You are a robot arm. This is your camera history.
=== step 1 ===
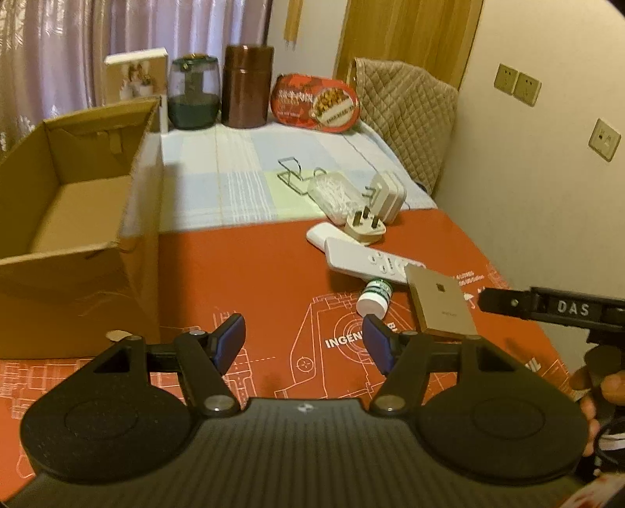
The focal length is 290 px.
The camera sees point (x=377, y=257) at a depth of 12.5 in.
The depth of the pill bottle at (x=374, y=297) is 11.0 in.
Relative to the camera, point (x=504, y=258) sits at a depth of 32.1 in.
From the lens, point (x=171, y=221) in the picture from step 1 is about 14.2 in away.
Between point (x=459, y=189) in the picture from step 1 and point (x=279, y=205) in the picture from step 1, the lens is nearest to point (x=279, y=205) in the picture from step 1.
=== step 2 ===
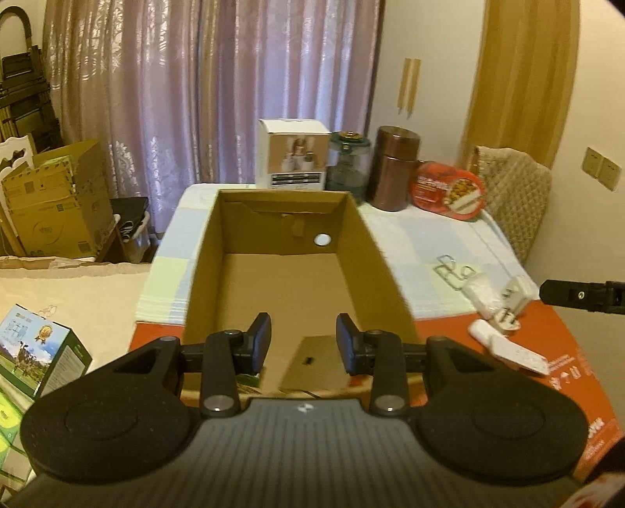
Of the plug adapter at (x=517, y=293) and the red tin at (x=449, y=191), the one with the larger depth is the red tin.
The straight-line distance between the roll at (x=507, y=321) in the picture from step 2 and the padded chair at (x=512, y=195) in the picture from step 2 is 23.2 in.
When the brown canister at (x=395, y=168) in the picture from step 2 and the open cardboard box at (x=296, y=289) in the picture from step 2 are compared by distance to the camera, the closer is the open cardboard box.
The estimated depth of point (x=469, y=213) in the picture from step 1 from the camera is 36.9 in.
